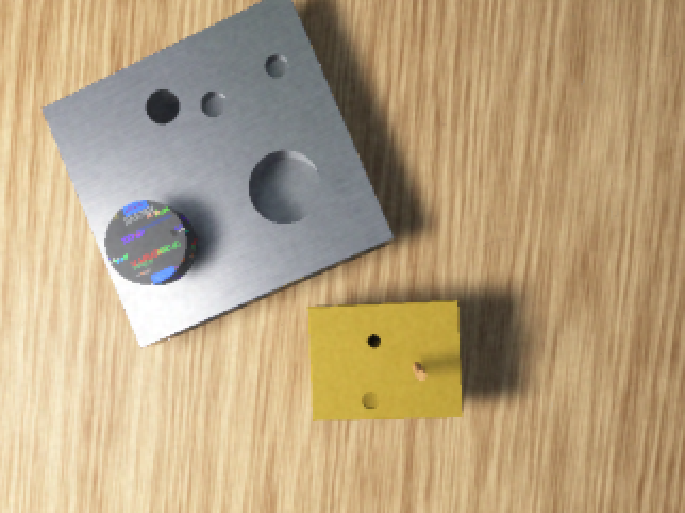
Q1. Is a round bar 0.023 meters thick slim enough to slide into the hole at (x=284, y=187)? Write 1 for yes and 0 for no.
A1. 1

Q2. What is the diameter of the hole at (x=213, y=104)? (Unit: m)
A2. 0.015 meters

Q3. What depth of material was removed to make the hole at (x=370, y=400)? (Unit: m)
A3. 0.004 meters

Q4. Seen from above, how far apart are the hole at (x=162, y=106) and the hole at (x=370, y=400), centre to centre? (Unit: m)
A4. 0.205 meters

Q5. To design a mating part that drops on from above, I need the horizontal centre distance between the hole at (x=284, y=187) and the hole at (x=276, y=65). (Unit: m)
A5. 0.069 meters

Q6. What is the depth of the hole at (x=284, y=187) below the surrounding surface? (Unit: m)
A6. 0.023 meters

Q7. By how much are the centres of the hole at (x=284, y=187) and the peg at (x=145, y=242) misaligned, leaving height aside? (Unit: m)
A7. 0.081 meters

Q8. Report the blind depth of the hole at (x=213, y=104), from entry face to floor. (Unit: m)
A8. 0.009 meters

